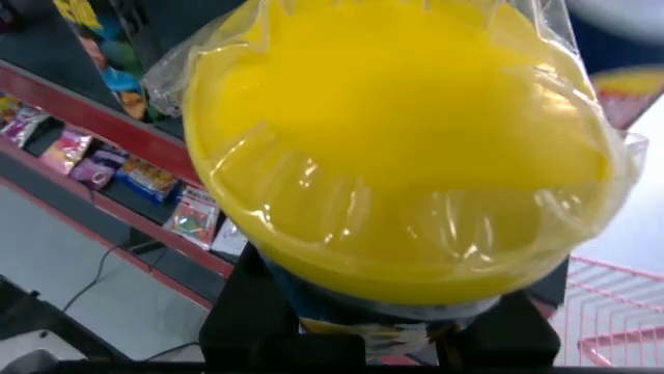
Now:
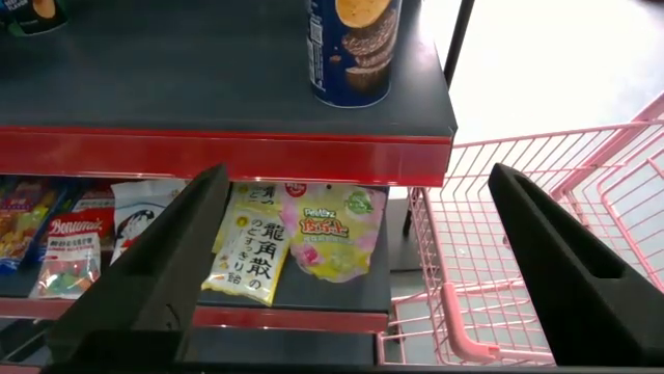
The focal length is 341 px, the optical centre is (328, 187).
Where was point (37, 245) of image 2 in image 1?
[178, 188]
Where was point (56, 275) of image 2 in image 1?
[185, 218]
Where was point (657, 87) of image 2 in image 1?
out of view
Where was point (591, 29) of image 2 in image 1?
out of view
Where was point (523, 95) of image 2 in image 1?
out of view
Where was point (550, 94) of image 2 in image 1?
out of view
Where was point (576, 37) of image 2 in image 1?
out of view
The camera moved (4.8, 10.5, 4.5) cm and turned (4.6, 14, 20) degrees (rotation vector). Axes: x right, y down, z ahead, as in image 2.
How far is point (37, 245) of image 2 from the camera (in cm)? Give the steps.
In image 1: (178, 188)
Lens distortion: small
Corrected for the turn = (178, 188) rotated by (-4.6, -14, -20) degrees = (80, 293)
Disparity in y = 293 - 245 = 48 px
Pixels from centre = 293 - 187 = 106 px
Depth = (focal length * move down - pixels from centre * move ahead) / disparity = (341 * 10.5 - 106 * 4.5) / 48 = (3580.5 - 477) / 48 = 3103.5 / 48 = 64.7 cm
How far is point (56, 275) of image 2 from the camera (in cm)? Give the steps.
In image 1: (185, 218)
Lens distortion: small
Corrected for the turn = (185, 218) rotated by (-4.6, -14, -20) degrees = (100, 323)
Disparity in y = 323 - 275 = 48 px
Pixels from centre = 323 - 187 = 136 px
Depth = (focal length * move down - pixels from centre * move ahead) / disparity = (341 * 10.5 - 136 * 4.5) / 48 = (3580.5 - 612) / 48 = 2968.5 / 48 = 61.8 cm
